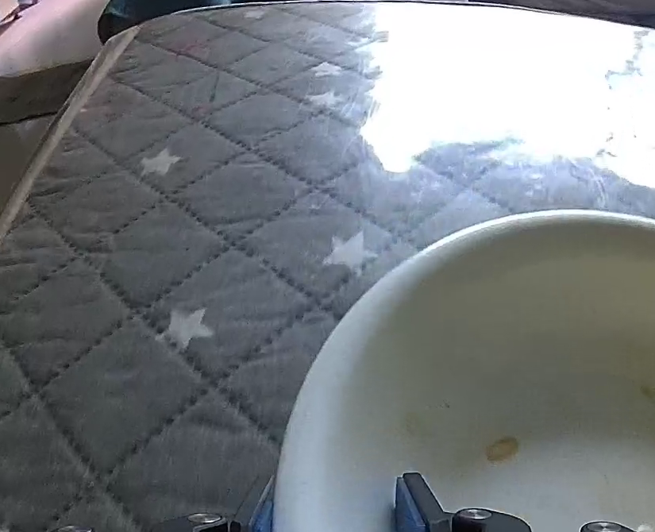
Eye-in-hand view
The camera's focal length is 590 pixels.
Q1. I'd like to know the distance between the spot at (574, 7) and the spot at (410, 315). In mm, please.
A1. around 1629 millimetres

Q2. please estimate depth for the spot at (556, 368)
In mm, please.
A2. around 186 millimetres

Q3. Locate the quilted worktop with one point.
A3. (152, 240)

